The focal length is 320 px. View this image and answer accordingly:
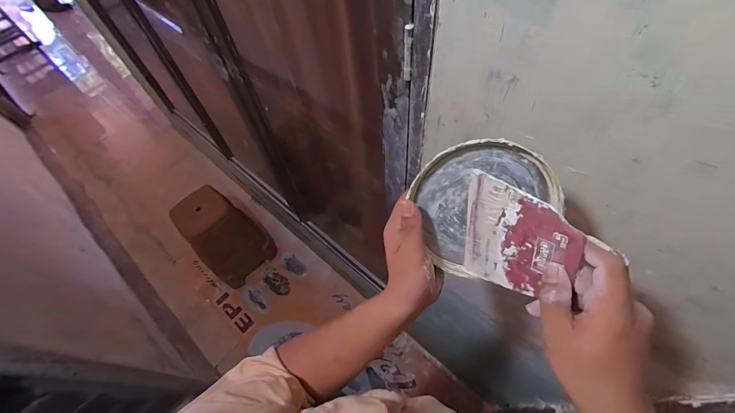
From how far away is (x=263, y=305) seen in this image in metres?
1.930

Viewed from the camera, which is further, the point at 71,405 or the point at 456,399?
the point at 456,399

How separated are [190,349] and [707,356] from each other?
85.87 inches

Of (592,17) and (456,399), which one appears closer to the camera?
(592,17)

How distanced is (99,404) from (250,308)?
0.801 meters

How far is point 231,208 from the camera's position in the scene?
1.786 m

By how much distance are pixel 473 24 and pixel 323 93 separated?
3.709ft

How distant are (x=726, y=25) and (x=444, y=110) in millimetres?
294

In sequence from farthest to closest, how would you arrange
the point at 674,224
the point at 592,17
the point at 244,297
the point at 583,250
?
1. the point at 244,297
2. the point at 674,224
3. the point at 592,17
4. the point at 583,250

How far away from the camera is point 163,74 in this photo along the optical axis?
2.307 meters

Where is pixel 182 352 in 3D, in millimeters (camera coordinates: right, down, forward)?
(-1075, 848, 1882)

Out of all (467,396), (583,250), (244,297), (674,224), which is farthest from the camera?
(244,297)

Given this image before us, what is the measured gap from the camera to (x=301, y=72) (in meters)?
1.330

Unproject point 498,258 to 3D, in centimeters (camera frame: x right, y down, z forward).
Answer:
(13.1, 5.2, 32.5)

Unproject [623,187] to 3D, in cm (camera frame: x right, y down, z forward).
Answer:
(29.6, -2.1, 37.6)

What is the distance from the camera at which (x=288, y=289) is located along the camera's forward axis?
197.1cm

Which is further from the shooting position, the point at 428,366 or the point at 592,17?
the point at 428,366

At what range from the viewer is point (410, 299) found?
34.2 cm

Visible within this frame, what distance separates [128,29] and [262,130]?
160.9 cm

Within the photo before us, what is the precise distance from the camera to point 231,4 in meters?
0.875

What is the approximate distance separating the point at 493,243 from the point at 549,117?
0.585 feet

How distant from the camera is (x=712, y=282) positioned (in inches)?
14.82

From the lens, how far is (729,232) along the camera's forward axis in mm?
330
